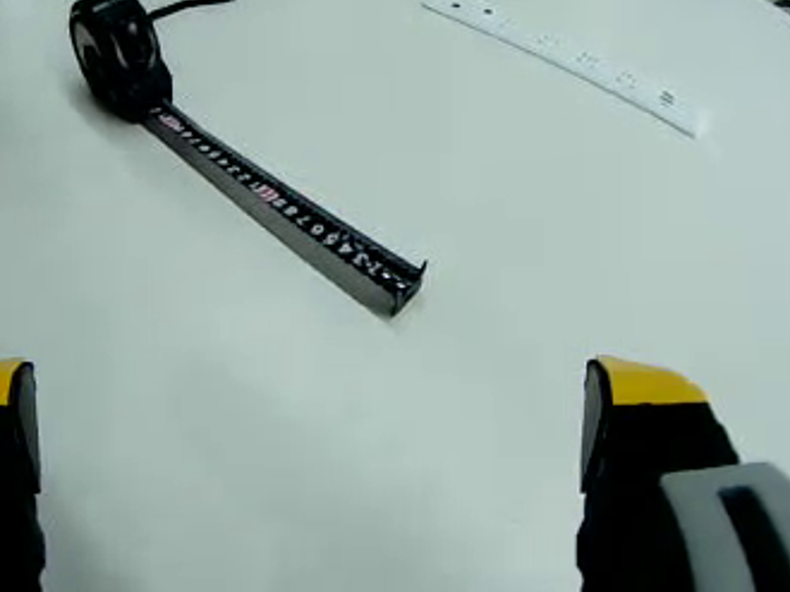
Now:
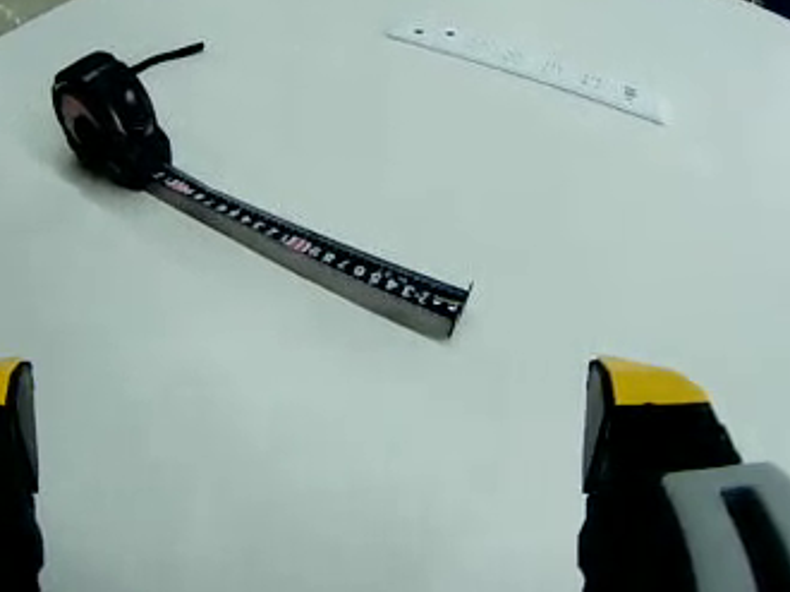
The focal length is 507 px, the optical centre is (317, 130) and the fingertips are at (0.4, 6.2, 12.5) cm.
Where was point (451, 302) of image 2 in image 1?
[400, 278]
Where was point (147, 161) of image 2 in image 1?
[145, 95]
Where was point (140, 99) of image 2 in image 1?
[143, 32]
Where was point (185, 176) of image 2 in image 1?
[179, 113]
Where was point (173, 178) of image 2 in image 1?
[168, 114]
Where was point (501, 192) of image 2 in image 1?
[497, 177]
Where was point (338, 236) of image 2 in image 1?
[308, 194]
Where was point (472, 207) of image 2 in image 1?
[462, 186]
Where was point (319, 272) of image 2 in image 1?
[279, 224]
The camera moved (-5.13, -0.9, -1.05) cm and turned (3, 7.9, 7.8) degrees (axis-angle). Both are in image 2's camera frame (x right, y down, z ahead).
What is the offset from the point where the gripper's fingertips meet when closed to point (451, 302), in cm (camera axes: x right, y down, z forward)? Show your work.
Same point in image 1: (400, 278)
Lens distortion: small
With the camera's turn undone = (400, 278) rotated by (-3, -7.9, -7.8) degrees = (351, 297)
Disparity in x = 351 - 451 = -100 px
Pixels from centre = 351 - 317 = 34 px
Depth = (focal length · move right - pixels from centre · move ahead) / disparity = (507 · (-5.13) - 34 · (-1.05)) / (-100) = (-2600.91 - (-35.7)) / (-100) = -2565.21 / (-100) = 25.7 cm
Right of the camera ≈ 7.3 cm
Down from the camera ≈ 9.3 cm
From the fingertips = (right, down, depth) - fingertips = (7.3, 9.3, 25.7) - (0.4, 6.2, 12.5) = (6.9, 3.1, 13.2) cm
Between the fingers? no
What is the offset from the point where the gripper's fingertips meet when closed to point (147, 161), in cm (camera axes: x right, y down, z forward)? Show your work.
Same point in image 1: (145, 95)
Lens distortion: small
With the camera's turn undone = (145, 95) rotated by (-3, -7.9, -7.8) degrees = (62, 150)
Disparity in x = 62 - 147 = -85 px
Pixels from centre = 62 - 317 = -255 px
Depth = (focal length · move right - pixels from centre · move ahead) / disparity = (507 · (-5.13) - (-255) · (-1.05)) / (-85) = (-2600.91 - 267.75) / (-85) = -2868.66 / (-85) = 33.7 cm
Right of the camera ≈ -11.8 cm
Down from the camera ≈ 2.1 cm
From the fingertips = (right, down, depth) - fingertips = (-11.8, 2.1, 33.7) - (0.4, 6.2, 12.5) = (-12.2, -4.1, 21.2) cm
Between the fingers? no
